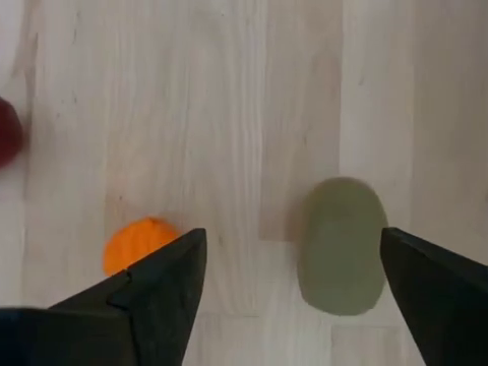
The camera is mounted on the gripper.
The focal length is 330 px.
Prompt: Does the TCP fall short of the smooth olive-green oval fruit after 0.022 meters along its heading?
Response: yes

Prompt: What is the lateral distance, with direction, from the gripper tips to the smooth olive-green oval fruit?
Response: right by 0.029 meters

